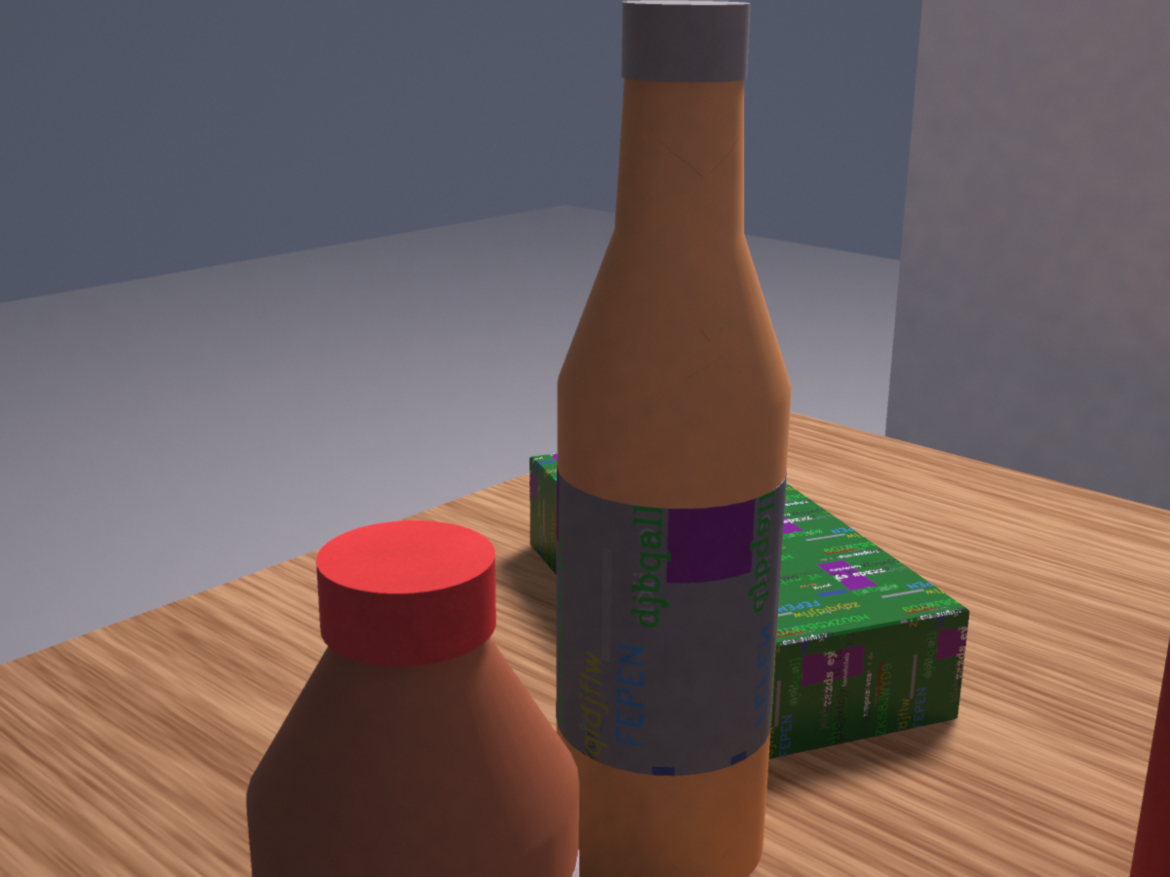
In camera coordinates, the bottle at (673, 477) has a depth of 0.330 meters.
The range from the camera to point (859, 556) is 0.486 meters.
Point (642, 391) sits 0.327 meters from the camera.
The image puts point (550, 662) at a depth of 0.497 meters.
